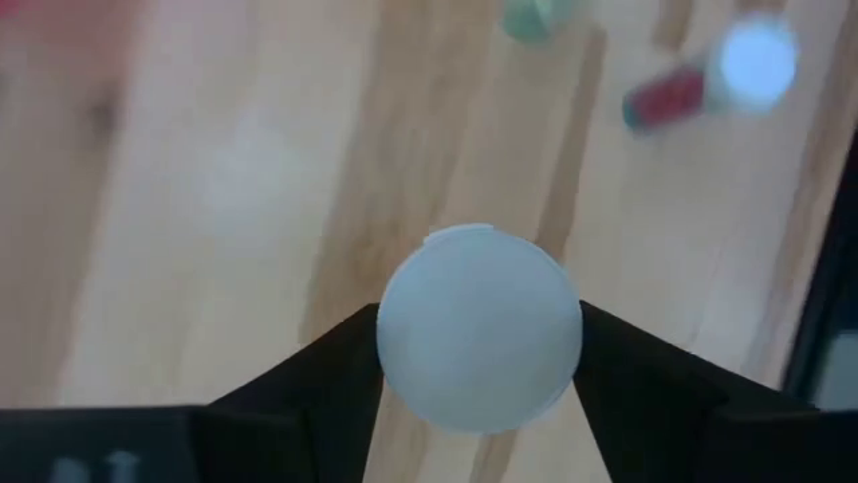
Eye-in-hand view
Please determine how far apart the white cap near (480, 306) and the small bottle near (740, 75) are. Approximately 12.5 cm.
